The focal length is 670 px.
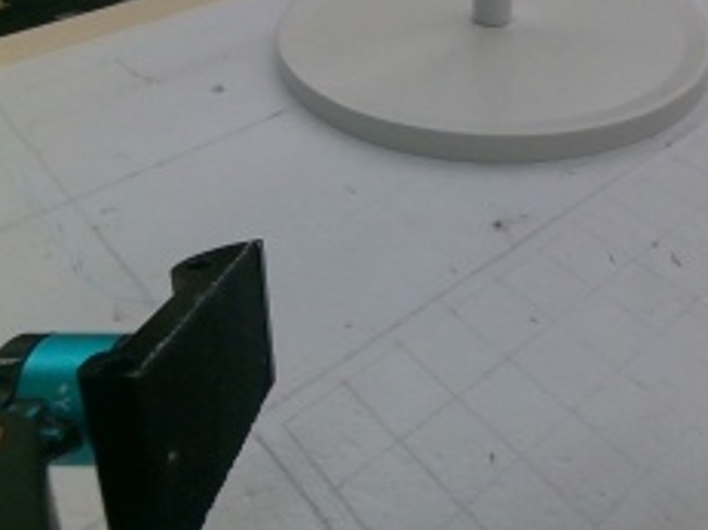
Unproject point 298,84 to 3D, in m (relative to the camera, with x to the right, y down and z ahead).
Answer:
(-0.023, -0.079, 0.294)

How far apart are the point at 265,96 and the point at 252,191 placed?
0.072m

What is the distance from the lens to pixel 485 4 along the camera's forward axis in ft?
1.027

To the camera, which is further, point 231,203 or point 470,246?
point 231,203

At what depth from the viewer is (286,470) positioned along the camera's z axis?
0.168 metres

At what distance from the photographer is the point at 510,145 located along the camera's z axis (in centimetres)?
25.0

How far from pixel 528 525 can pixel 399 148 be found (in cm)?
15.7

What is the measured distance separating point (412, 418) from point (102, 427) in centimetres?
11.2

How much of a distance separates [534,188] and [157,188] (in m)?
0.142

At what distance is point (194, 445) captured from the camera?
0.275 ft

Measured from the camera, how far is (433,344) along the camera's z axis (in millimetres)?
193

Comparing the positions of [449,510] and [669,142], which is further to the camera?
[669,142]

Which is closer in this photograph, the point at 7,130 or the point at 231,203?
the point at 231,203

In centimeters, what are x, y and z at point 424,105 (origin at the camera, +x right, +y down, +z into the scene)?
(2.9, -6.5, 26.9)

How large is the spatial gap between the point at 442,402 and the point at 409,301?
3.9cm

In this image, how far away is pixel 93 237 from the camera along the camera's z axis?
24.3 centimetres

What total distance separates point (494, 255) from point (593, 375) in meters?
0.055

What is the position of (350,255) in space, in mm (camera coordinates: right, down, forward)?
(0, -3, 224)

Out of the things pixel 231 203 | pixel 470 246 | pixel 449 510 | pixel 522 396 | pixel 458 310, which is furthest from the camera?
pixel 231 203

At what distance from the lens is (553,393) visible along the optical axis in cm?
17.6

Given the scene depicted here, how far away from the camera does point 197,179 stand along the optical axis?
264 millimetres

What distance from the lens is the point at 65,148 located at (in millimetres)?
287

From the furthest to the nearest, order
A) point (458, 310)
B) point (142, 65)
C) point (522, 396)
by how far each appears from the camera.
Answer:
point (142, 65)
point (458, 310)
point (522, 396)
